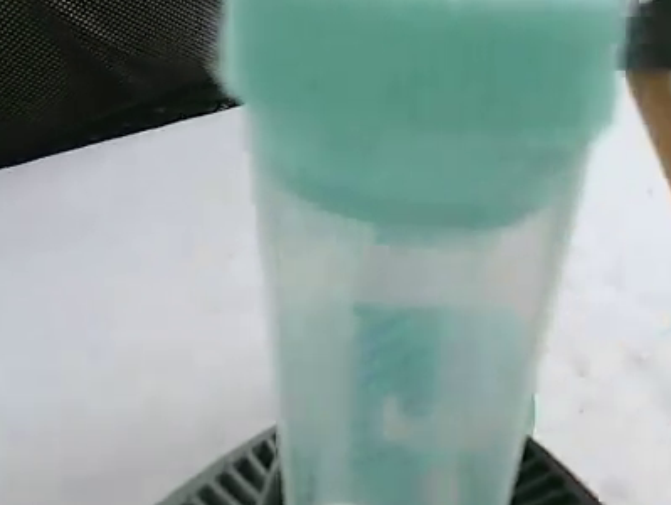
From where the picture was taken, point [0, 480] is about 27.7 centimetres away.
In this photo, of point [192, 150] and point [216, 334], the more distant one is point [192, 150].
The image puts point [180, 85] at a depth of 67.7 centimetres.
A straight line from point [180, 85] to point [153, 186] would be 28.1 centimetres long.
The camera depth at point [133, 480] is 27.2 centimetres.
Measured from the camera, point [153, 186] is 42.1 centimetres away.
